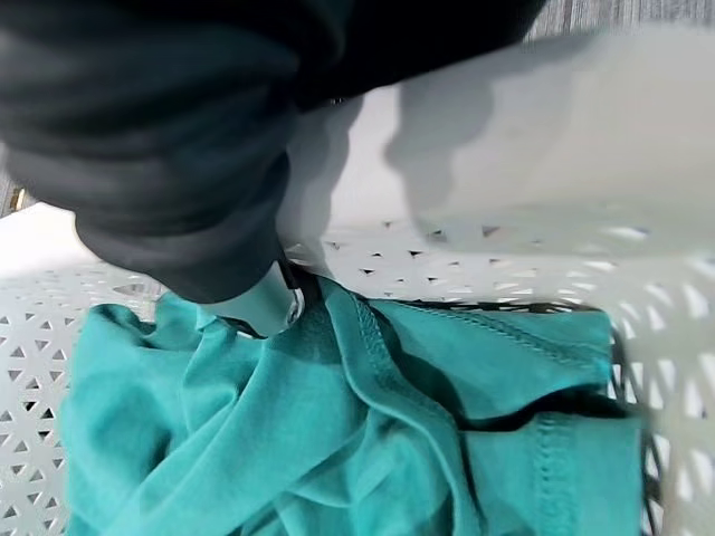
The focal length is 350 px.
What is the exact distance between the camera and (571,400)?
0.353ft

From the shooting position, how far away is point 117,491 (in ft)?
0.44

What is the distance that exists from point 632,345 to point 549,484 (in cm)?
4.6

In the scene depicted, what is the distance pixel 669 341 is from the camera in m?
0.09

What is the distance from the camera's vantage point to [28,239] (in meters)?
0.12

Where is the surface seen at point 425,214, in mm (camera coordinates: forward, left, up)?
(65, -16, 13)

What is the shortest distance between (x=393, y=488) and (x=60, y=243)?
129 mm

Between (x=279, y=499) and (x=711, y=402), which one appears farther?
(x=279, y=499)

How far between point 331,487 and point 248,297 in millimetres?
69

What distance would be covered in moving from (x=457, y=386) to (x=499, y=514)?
3.8 centimetres

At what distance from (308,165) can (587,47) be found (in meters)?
0.05

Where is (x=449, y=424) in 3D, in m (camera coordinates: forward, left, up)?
(0.106, -0.033, -0.042)

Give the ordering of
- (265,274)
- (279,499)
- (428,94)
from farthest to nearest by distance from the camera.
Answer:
(279,499) → (265,274) → (428,94)

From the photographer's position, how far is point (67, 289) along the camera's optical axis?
0.15 meters

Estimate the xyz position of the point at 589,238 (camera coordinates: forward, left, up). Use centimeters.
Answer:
(6.8, -4.8, 0.9)

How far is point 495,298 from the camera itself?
108 millimetres

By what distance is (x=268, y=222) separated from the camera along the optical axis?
0.243 ft

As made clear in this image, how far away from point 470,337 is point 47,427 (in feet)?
0.75

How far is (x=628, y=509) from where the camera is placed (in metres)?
0.09

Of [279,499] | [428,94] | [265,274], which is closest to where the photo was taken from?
[428,94]

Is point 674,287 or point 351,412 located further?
point 351,412

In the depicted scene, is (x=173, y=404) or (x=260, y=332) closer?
(x=260, y=332)

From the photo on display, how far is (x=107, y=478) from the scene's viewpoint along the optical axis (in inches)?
5.29
